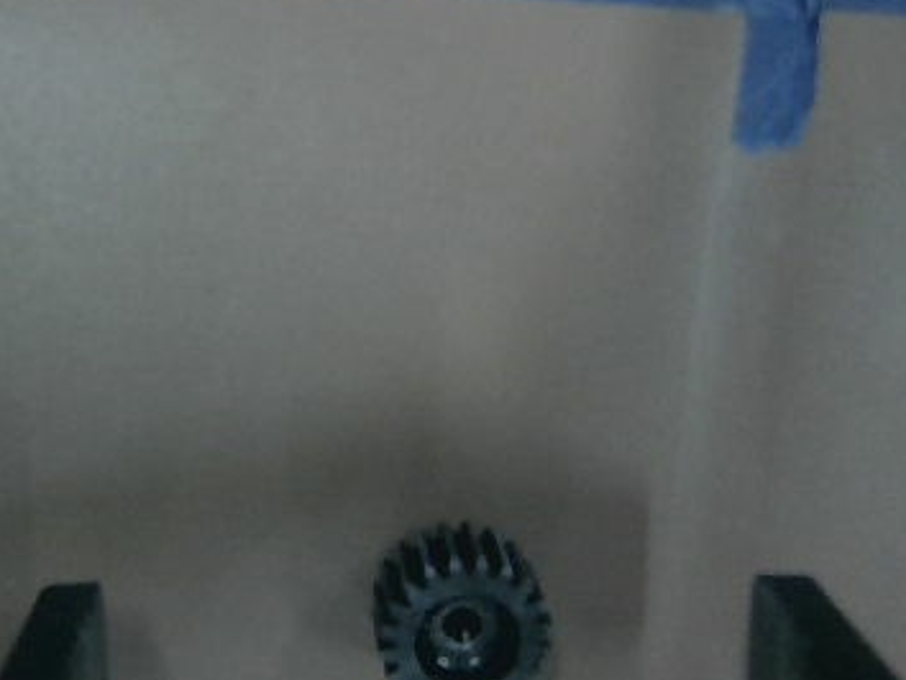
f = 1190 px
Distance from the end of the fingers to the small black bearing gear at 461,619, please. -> Roughly 0.4 in
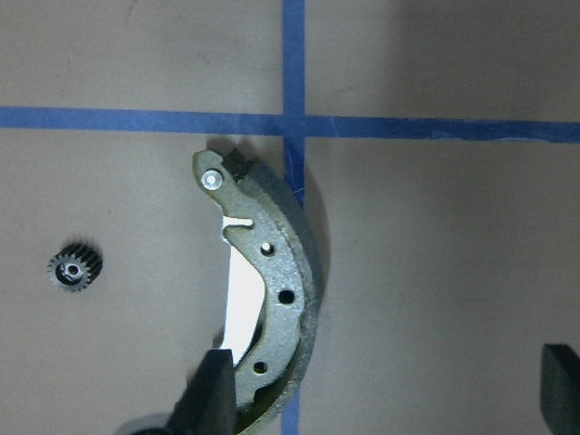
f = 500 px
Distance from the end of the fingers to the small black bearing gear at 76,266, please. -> Roughly 6.6 in
